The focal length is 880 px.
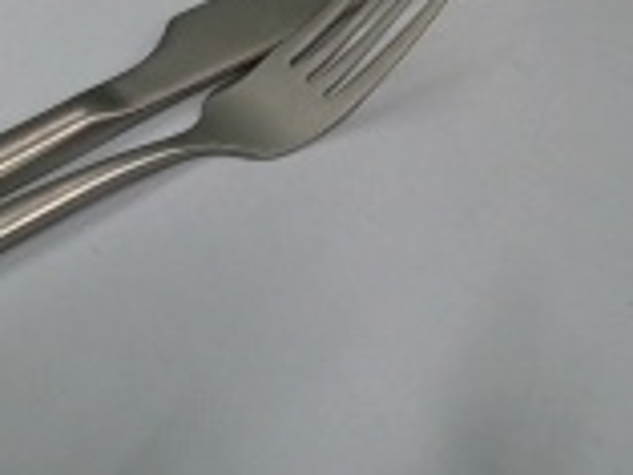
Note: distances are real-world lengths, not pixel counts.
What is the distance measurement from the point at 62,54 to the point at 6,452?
3.69 inches

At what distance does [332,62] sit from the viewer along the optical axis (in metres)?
0.194

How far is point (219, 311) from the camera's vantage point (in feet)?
0.504

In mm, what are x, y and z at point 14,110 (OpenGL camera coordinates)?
(-63, 27, -176)

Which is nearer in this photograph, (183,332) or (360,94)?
(183,332)

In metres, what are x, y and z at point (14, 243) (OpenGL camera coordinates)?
(-0.055, -0.001, -0.155)

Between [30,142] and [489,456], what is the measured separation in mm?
100

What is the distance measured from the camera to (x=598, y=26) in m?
0.218

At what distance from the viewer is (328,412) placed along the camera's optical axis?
14.5 centimetres

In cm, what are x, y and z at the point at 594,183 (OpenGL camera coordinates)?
(5.5, 1.1, -18.5)

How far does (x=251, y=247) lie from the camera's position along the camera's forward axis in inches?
6.42

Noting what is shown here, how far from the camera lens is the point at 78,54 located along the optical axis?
18.9 cm

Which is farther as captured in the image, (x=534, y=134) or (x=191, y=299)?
(x=534, y=134)

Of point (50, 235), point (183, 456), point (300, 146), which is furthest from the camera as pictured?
point (300, 146)

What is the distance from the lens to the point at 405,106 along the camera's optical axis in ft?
0.628

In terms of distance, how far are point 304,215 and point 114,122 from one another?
0.042m

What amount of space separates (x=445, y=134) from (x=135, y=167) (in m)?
0.066

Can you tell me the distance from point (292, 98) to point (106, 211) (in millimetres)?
48

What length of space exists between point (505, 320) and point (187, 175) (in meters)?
0.065

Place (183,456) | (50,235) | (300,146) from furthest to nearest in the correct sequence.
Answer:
1. (300,146)
2. (50,235)
3. (183,456)

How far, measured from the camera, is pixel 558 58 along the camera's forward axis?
20.8cm

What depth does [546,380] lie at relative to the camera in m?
0.155

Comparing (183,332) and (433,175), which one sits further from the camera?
(433,175)
